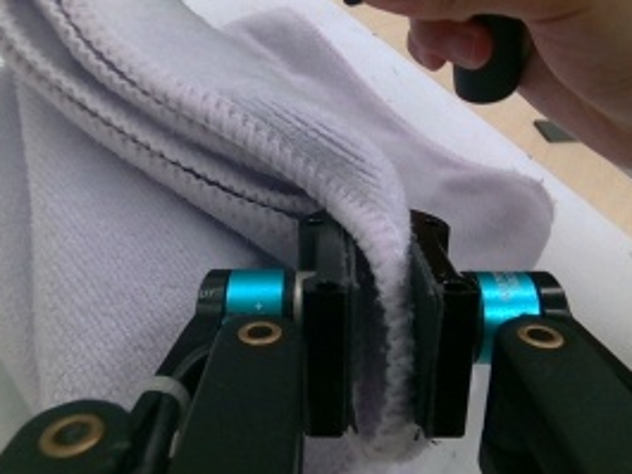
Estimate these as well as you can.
When the spot at pixel (x=270, y=372) and the spot at pixel (x=513, y=163) are compared by camera distance, the farther is the spot at pixel (x=513, y=163).
The Euclidean distance from the spot at pixel (x=583, y=239) to the spot at pixel (x=218, y=384) measures 27.2 cm.
Along the camera's viewing axis, the spot at pixel (x=199, y=141) is 10.6 cm out.
The spot at pixel (x=72, y=44) sits 10.3 cm from the camera.
Between the spot at pixel (x=218, y=384) and the spot at pixel (x=583, y=239), the more distant from the lens is the spot at pixel (x=583, y=239).
A straight line from the spot at pixel (x=513, y=163) to the spot at pixel (x=256, y=5) would be 18.0 cm long.
